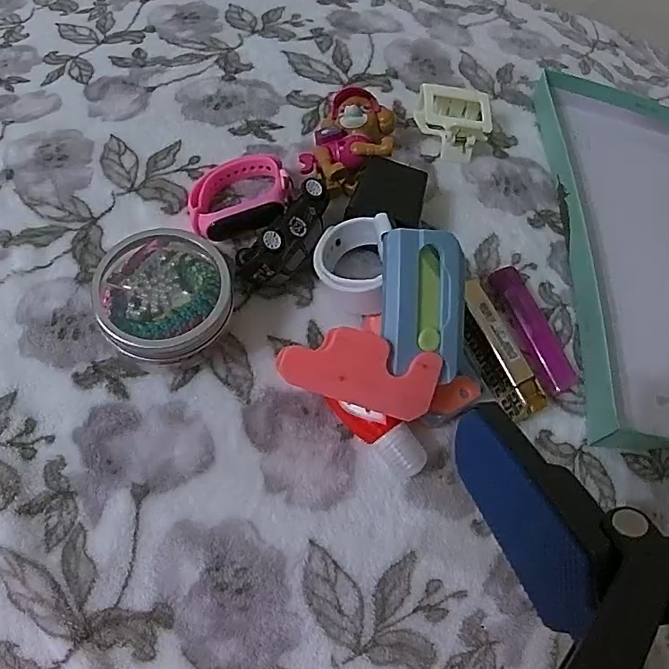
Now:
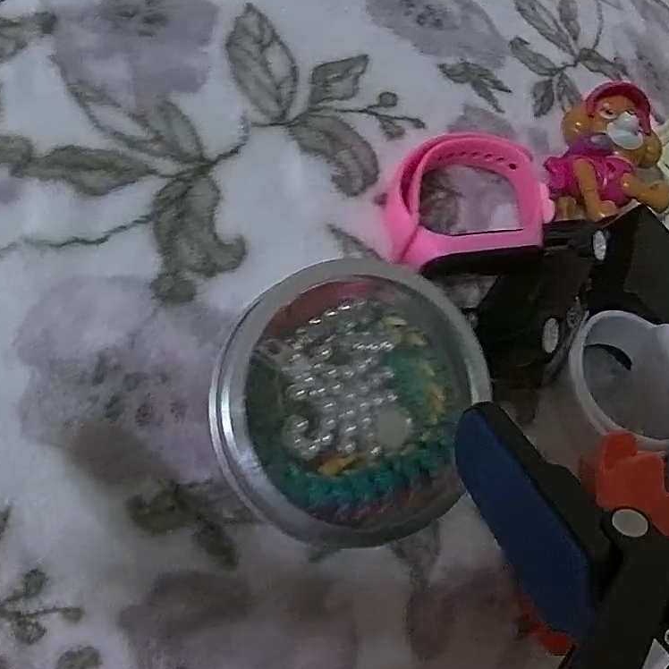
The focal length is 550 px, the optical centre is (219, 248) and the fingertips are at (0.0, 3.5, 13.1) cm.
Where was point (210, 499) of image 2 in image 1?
[113, 366]
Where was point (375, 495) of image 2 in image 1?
[170, 326]
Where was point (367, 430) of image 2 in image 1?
[164, 301]
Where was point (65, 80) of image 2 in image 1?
[22, 198]
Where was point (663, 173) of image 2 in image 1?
[424, 130]
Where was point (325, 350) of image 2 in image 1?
[143, 274]
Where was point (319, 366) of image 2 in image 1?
[140, 281]
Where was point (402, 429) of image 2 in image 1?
[183, 297]
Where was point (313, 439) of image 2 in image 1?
[138, 310]
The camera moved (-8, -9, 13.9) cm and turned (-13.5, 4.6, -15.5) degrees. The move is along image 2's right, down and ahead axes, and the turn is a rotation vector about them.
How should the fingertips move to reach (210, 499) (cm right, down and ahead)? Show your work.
Same point in image 1: (113, 366)
Lens distortion: significant, but it mostly cancels in the depth
With the camera's turn undone = (113, 366) rotated by (13.5, -4.6, 15.5) degrees = (58, 199)
Disparity in y = 199 - 499 = -300 px
Pixels from centre = 199 - 248 = -49 px
Depth = (focal length × move down - pixels from centre × move ahead) / disparity = (550 × (-9) - (-49) × 13.9) / (-300) = (-4950 - (-681.1)) / (-300) = -4268.9 / (-300) = 14.2 cm
Right of the camera ≈ -0.3 cm
Down from the camera ≈ 7.0 cm
From the fingertips = (right, down, depth) - fingertips = (-0.3, 7.0, 14.2) - (0.0, 3.5, 13.1) = (-0.3, 3.5, 1.1) cm
Between the fingers? no
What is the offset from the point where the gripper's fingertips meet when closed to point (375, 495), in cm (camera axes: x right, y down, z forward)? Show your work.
Same point in image 1: (170, 326)
Lens distortion: too large to triangulate
Depth by eye ≈ 11.5 cm
Right of the camera ≈ 3.6 cm
Down from the camera ≈ 5.7 cm
From the fingertips = (right, down, depth) - fingertips = (3.6, 5.7, 11.5) - (0.0, 3.5, 13.1) = (3.6, 2.2, -1.6) cm
Between the fingers? maybe
